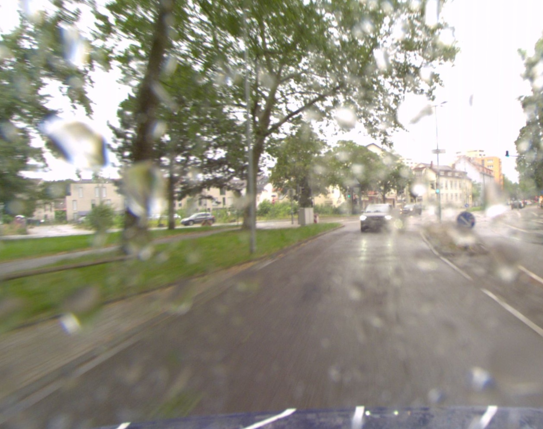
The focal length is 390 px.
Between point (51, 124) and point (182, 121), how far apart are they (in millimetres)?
22801

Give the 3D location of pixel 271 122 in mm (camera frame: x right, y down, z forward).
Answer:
(291, -5127, 22515)

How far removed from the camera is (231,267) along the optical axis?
1066 cm

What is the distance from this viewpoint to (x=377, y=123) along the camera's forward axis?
20515 millimetres

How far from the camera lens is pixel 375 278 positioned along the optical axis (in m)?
8.56

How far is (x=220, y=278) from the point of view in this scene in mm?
9806

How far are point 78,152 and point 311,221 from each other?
22.2 m

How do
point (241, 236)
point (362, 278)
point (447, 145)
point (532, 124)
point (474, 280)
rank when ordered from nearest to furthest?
point (474, 280) < point (362, 278) < point (241, 236) < point (447, 145) < point (532, 124)

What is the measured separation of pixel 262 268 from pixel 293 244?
4713 mm

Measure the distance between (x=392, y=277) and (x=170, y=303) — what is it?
4.65m

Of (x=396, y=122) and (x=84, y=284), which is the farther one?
(x=396, y=122)

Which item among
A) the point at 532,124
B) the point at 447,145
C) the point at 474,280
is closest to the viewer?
the point at 474,280

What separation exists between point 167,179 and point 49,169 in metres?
14.4

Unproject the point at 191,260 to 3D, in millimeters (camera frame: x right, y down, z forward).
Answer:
(-2096, 1320, 12150)

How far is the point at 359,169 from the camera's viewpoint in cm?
5943

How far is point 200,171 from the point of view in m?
33.2

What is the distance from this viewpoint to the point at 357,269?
32.9ft

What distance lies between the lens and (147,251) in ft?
40.2

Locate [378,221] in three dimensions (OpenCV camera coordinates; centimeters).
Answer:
(649, 40, 2252)

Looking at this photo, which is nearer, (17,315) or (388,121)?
(17,315)

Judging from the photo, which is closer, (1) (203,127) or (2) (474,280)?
(2) (474,280)

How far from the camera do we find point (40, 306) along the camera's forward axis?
24.8ft

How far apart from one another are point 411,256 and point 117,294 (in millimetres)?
8131
